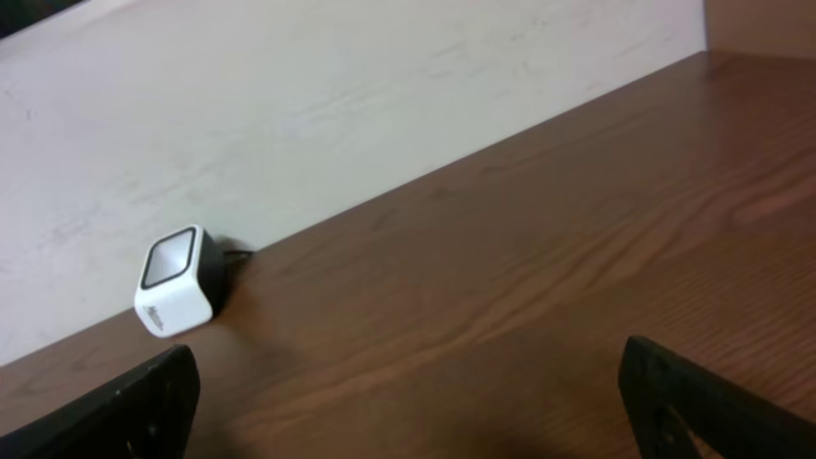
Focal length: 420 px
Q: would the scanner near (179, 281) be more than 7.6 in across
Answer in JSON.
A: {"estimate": false}
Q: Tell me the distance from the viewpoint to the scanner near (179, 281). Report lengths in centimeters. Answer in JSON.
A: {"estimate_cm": 47.5}
